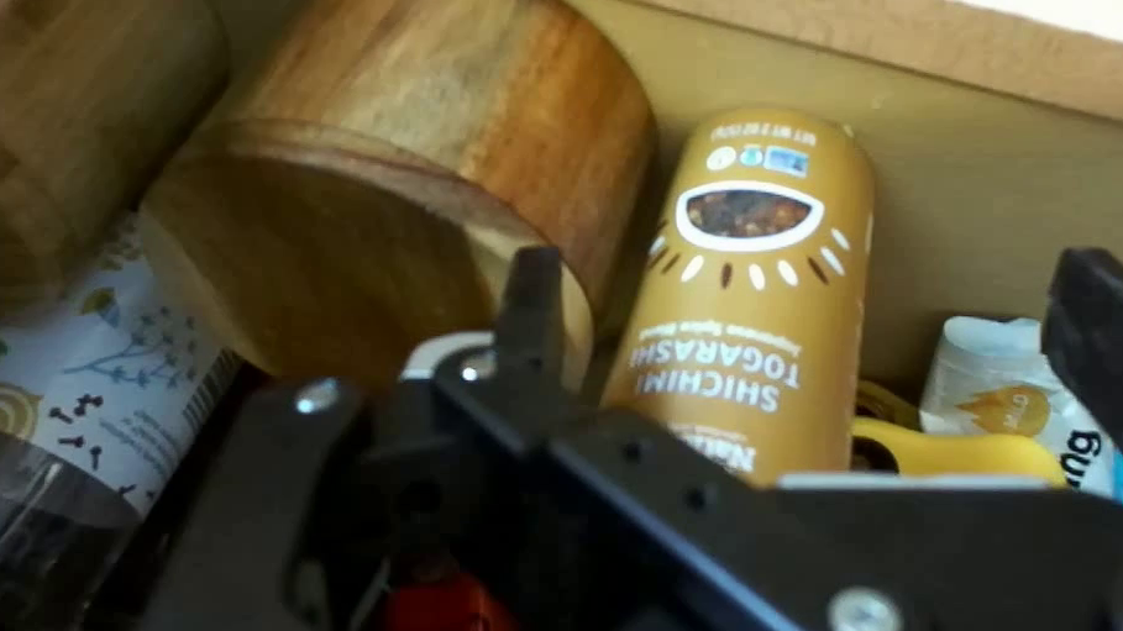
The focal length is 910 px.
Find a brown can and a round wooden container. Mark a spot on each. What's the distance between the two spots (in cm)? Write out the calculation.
Brown can: at (755, 295), depth ≈ 16.3 cm
Round wooden container: at (428, 98), depth ≈ 16.2 cm
Gap in the image plane ≈ 6.9 cm
Depth gap = 16.3 - 16.2 = 0.1 cm
Distance = √(gap in the image plane² + depth gap²) = √(6.9² + 0.1²) = 6.9 cm
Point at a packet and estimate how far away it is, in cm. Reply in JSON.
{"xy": [997, 374], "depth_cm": 23.9}
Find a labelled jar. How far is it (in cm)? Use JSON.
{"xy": [69, 405], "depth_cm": 21.7}
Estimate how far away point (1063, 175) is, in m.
0.195
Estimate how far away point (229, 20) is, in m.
0.223
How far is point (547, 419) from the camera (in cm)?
10.1
